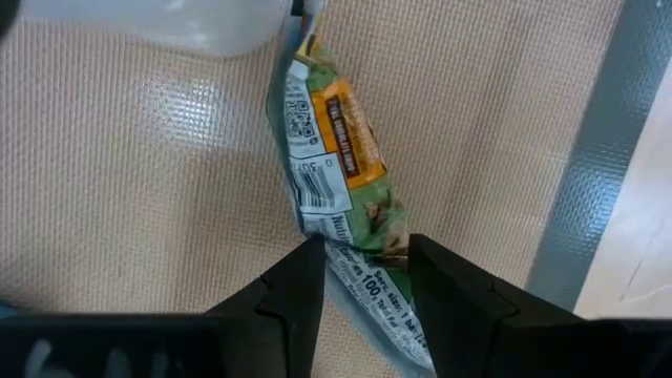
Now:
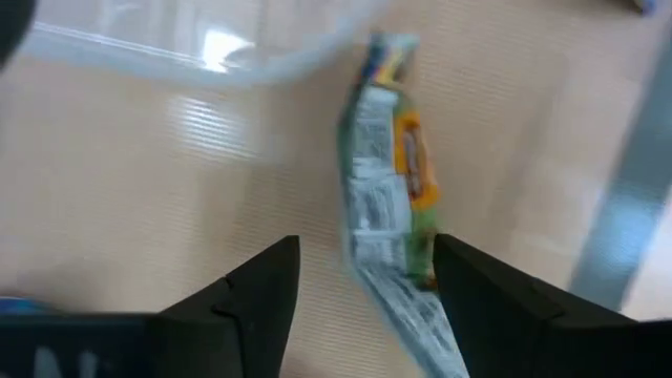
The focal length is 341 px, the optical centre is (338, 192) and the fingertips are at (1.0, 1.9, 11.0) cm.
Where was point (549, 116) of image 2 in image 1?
[509, 80]
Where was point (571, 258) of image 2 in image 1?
[537, 228]
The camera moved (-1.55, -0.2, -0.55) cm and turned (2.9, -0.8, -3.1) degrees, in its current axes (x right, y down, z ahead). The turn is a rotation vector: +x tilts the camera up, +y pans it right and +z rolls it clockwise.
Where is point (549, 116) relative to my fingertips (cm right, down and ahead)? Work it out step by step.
Same point in image 1: (509, 80)
Lens distortion: small
Corrected for the turn = (509, 80) rotated by (-2.9, 0.8, 3.1) degrees = (518, 107)
Parallax in x = 518 − 549 = -31 px
Pixels from centre = 518 − 338 = 180 px
Depth = (focal length × move right − pixels from centre × move ahead) / parallax = (341 × (-1.55) − 180 × (-0.55)) / (-31) = (-528.55 − (-99)) / (-31) = -429.55 / (-31) = 13.9 cm
Right of the camera = (x − centre x) × depth / focal length = (549 − 338) × 13.9 / 341 = 8.6 cm
Down from the camera = (y − centre y) × depth / focal length = (116 − 192) × 13.9 / 341 = -3.1 cm
From the fingertips = (right, down, depth) − fingertips = (8.6, -3.1, 13.9) − (1.0, 1.9, 11.0) = (7.6, -5.0, 2.9) cm
If I closed now, would that point be between the fingertips? no
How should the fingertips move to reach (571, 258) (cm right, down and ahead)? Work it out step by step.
Same point in image 1: (537, 228)
Lens distortion: small
Corrected for the turn = (537, 228) rotated by (-2.9, 0.8, 3.1) degrees = (542, 257)
Parallax in x = 542 − 571 = -29 px
Pixels from centre = 542 − 338 = 204 px
Depth = (focal length × move right − pixels from centre × move ahead) / parallax = (341 × (-1.55) − 204 × (-0.55)) / (-29) = (-528.55 − (-112.2)) / (-29) = -416.35 / (-29) = 14.4 cm
Right of the camera ≈ 10.0 cm
Down from the camera ≈ 2.8 cm
From the fingertips = (right, down, depth) − fingertips = (10.0, 2.8, 14.4) − (1.0, 1.9, 11.0) = (9.0, 0.9, 3.4) cm
If I closed now, would that point be between the fingertips? no
